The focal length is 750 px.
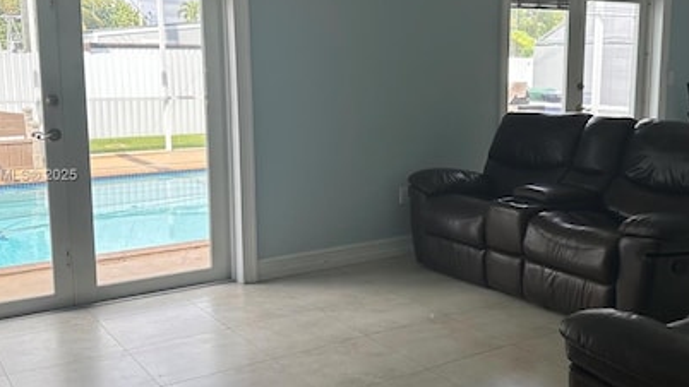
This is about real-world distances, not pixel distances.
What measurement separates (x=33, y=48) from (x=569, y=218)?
9.80 ft

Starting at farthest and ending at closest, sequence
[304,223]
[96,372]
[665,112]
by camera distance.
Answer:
[665,112] > [304,223] > [96,372]

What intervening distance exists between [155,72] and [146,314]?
54.2 inches

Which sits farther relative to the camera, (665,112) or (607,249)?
(665,112)

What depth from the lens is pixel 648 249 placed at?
343cm

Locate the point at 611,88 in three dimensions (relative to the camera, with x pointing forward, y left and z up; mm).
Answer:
(6549, -2404, 951)

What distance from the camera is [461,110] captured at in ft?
17.8

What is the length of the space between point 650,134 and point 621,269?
1058 mm

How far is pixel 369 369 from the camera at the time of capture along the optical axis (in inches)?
132

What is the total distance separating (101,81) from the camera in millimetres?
4269

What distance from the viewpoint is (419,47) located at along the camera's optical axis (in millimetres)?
5152

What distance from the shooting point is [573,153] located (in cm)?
461

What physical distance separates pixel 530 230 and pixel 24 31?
2.88 m

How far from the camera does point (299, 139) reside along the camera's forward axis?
477 cm

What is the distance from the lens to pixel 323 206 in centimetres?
494

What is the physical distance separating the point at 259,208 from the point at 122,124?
3.10 feet

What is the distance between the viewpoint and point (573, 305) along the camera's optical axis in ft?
12.5

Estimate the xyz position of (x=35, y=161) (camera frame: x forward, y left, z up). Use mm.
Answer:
(4157, 1652, 173)

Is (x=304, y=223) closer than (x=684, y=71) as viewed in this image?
Yes

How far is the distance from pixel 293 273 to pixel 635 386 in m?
3.16

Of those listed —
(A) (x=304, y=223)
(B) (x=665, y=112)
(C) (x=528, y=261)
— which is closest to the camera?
(C) (x=528, y=261)

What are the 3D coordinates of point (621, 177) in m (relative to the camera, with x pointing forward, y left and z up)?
(4.33, -1.65, 0.10)
